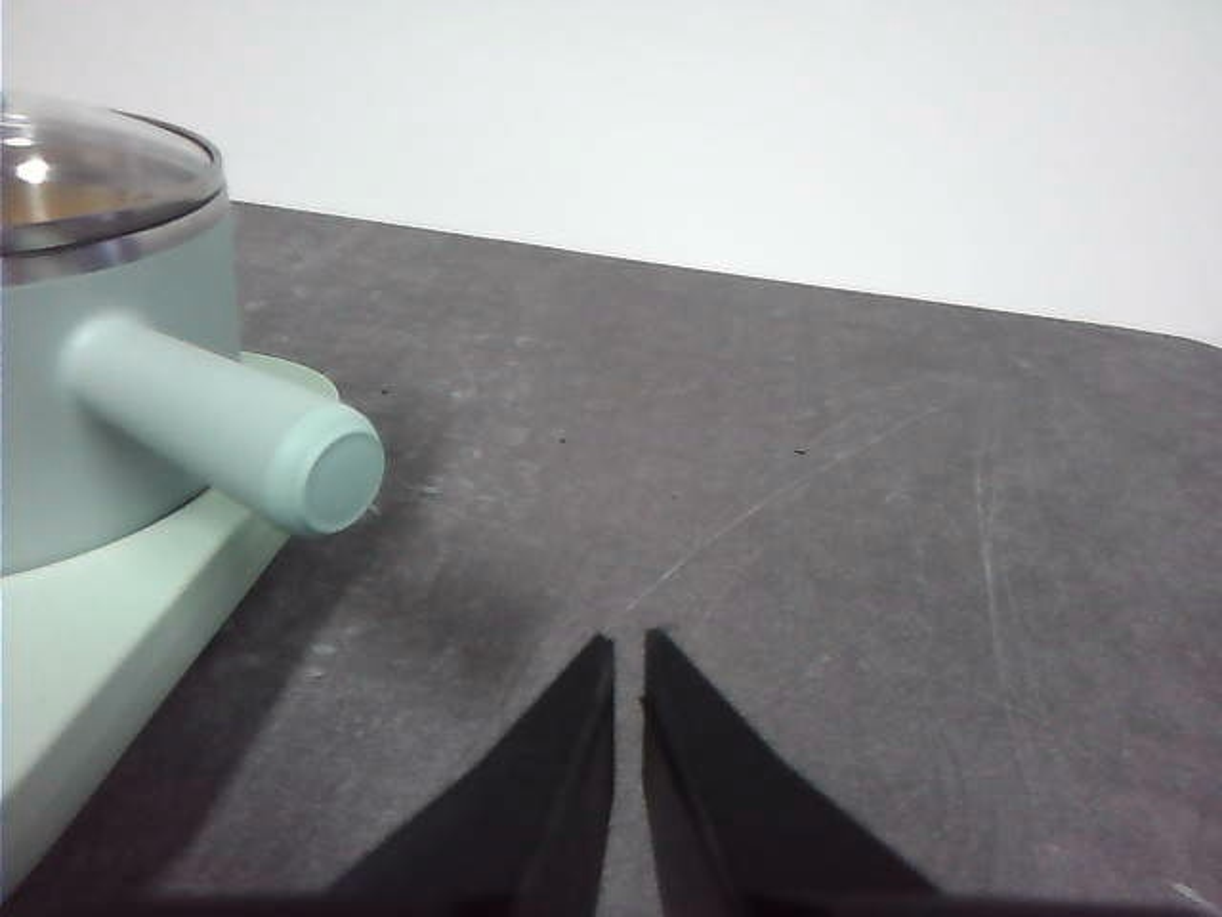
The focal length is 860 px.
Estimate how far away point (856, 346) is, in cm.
60.6
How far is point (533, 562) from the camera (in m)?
0.354
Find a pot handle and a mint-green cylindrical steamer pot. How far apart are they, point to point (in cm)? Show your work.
Pot handle: pixel (298, 457), depth ≈ 18.8 cm
Mint-green cylindrical steamer pot: pixel (138, 409), depth ≈ 21.0 cm
Offset in the image plane ≈ 4.8 cm
Depth offset = 21.0 − 18.8 = 2.2 cm
Distance = √(offset in the image plane² + depth offset²) = √(4.8² + 2.2²) = 5.3 cm
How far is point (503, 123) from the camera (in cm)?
67.2
